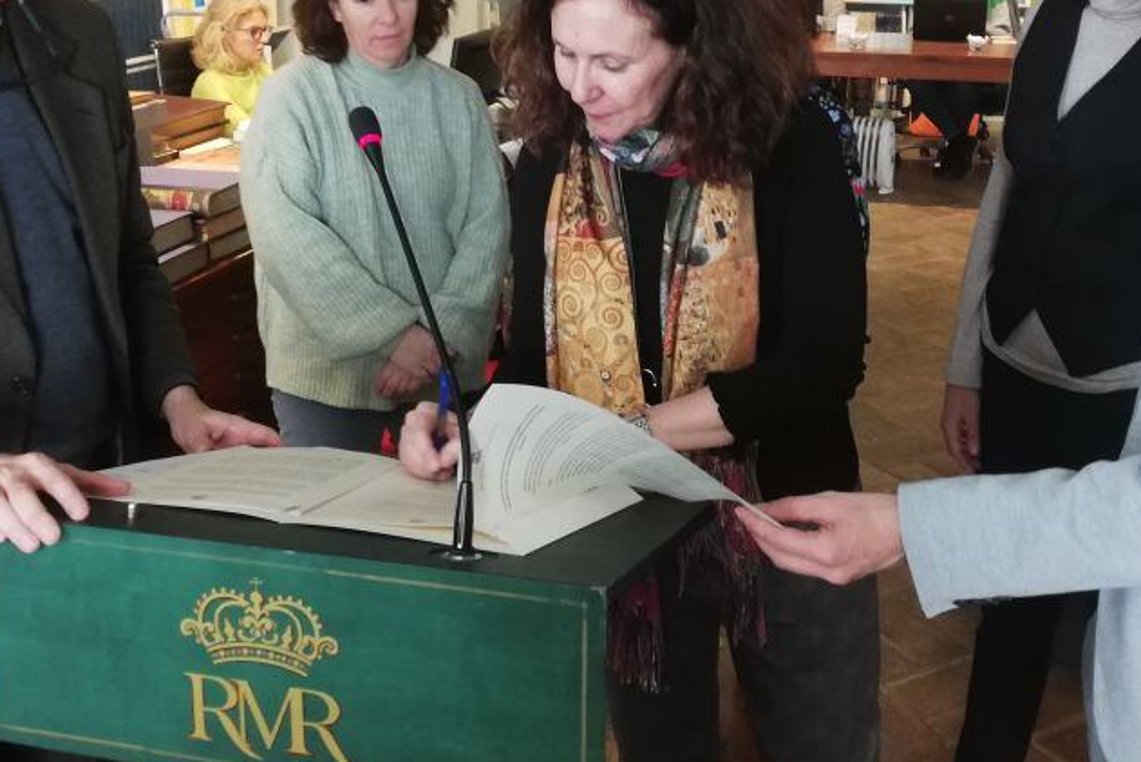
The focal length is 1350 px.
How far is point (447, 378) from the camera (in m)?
1.069
